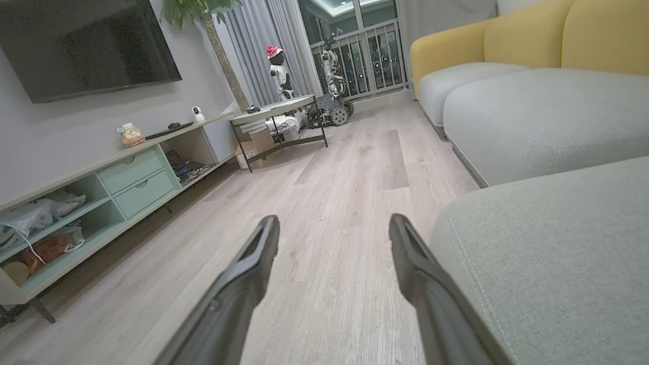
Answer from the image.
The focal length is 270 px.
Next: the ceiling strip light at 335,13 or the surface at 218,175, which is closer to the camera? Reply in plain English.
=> Should be the surface at 218,175.
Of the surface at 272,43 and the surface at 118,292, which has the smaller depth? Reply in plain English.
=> The surface at 118,292 is nearer the lens.
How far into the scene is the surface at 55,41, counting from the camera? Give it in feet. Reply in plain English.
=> It's 5.1 feet away.
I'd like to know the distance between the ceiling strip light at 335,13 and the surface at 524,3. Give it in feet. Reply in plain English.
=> Roughly 7.4 feet.
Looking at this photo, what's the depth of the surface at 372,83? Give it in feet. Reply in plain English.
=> I'd say 12.3 feet.
